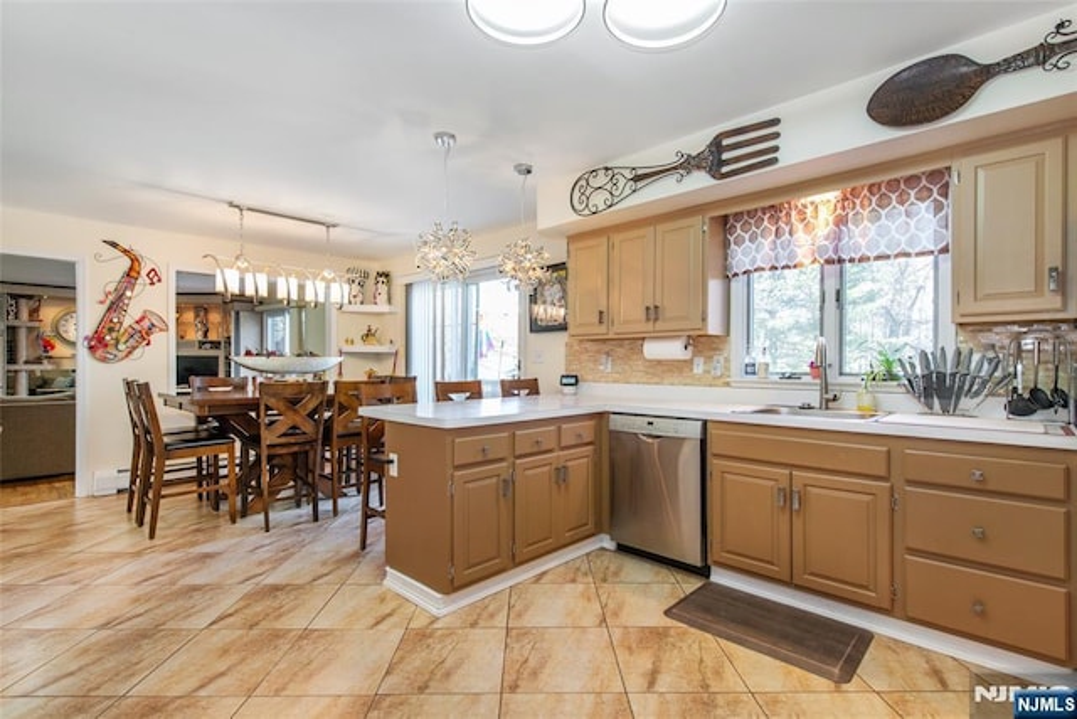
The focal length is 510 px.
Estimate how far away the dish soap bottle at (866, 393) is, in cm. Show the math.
Endpoints: (865, 375), (865, 414)
Real size ≈ 20.2 cm
Apparent size = 414 - 375 = 39 px
Depth = focal length * real size / apparent size = 510 * 20.2 / 39 = 264.2 cm
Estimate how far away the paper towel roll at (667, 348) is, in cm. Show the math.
Endpoints: (642, 349), (693, 348)
Real size ≈ 34.1 cm
Apparent size = sqrt((693 - 642)^2 + (349 - 348)^2) = 51 px
Depth = focal length * real size / apparent size = 510 * 34.1 / 51 = 341.0 cm
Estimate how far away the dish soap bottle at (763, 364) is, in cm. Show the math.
Endpoints: (765, 345), (762, 379)
Real size ≈ 20.8 cm
Apparent size = sqrt((765 - 762)^2 + (379 - 345)^2) = 34 px
Depth = focal length * real size / apparent size = 510 * 20.8 / 34 = 312.0 cm
